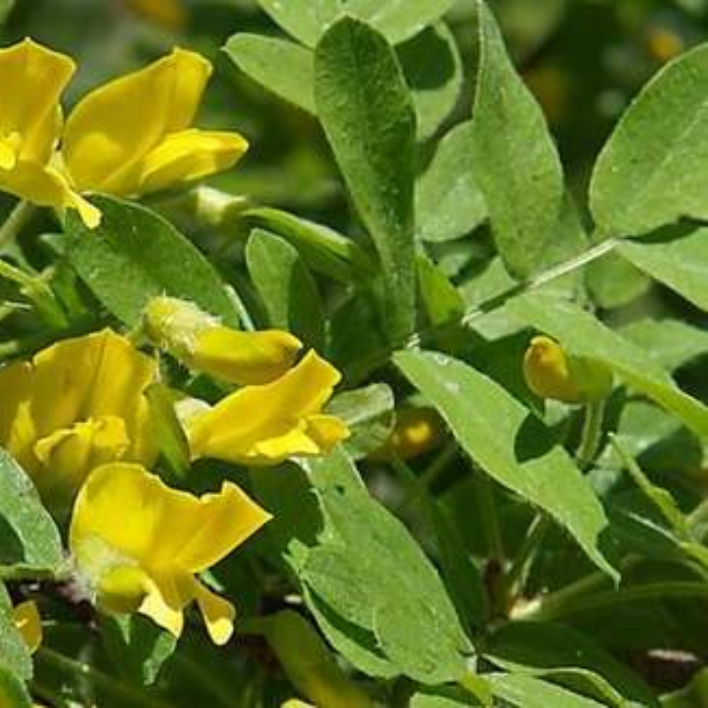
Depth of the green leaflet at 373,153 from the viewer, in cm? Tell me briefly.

34.0 cm, roughly.

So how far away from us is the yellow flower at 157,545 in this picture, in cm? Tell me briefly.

Around 31.5 cm.

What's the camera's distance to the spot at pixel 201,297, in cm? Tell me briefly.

Estimated at 33.9 cm.

